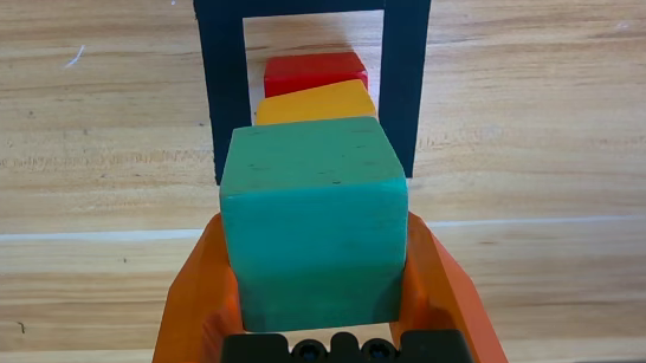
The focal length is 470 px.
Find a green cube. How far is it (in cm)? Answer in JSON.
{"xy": [311, 220], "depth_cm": 11.0}
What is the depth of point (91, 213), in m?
0.254
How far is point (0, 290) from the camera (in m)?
0.281
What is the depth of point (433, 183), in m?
0.244
